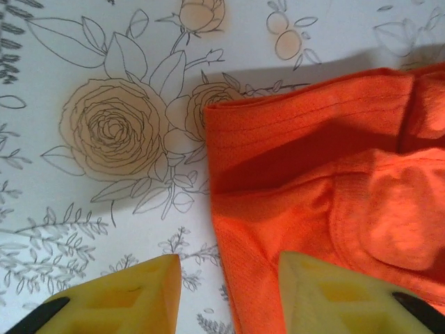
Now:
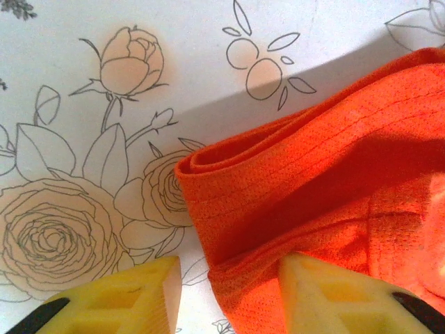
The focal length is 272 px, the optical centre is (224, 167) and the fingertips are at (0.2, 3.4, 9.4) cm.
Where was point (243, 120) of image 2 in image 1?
[268, 71]
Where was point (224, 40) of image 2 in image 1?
[267, 10]
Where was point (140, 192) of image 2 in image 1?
[186, 107]
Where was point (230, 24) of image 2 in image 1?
[273, 0]
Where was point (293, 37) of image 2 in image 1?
[313, 20]
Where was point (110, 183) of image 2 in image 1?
[167, 94]
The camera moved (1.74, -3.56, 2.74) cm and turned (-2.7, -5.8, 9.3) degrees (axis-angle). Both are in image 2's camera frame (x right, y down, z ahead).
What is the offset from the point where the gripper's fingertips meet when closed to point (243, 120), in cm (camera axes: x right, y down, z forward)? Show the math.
Same point in image 1: (268, 71)
Lens distortion: small
Corrected for the turn = (268, 71) rotated by (2.7, 5.8, -9.3) degrees = (280, 46)
Shift in y = 46 - 120 = -74 px
Pixels from centre = 46 - 167 = -121 px
Depth = (focal length · move down - pixels from centre · move ahead) / shift = (272 · (-3.56) - (-121) · 2.74) / (-74) = (-968.32 - (-331.54)) / (-74) = -636.78 / (-74) = 8.6 cm
Right of the camera = (x - centre x) · depth / focal length = (243 - 224) · 8.6 / 272 = 0.6 cm
Down from the camera = (y - centre y) · depth / focal length = (120 - 167) · 8.6 / 272 = -1.5 cm
Offset = (right, down, depth) - fingertips = (0.6, -1.5, 8.6) - (0.2, 3.4, 9.4) = (0.4, -4.9, -0.8) cm
Between the fingers? no
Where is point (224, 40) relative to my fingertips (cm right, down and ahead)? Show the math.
Same point in image 1: (267, 10)
Lens distortion: small
Corrected for the turn = (267, 10) rotated by (2.7, 5.8, -9.3) degrees = (269, -18)
Shift in y = -18 - 40 = -58 px
Pixels from centre = -18 - 167 = -185 px
Depth = (focal length · move down - pixels from centre · move ahead) / shift = (272 · (-3.56) - (-185) · 2.74) / (-58) = (-968.32 - (-506.9)) / (-58) = -461.42 / (-58) = 8.0 cm
Right of the camera = (x - centre x) · depth / focal length = (224 - 224) · 8.0 / 272 = 0.0 cm
Down from the camera = (y - centre y) · depth / focal length = (40 - 167) · 8.0 / 272 = -3.7 cm
Offset = (right, down, depth) - fingertips = (0.0, -3.7, 8.0) - (0.2, 3.4, 9.4) = (-0.2, -7.1, -1.4) cm
Between the fingers? no
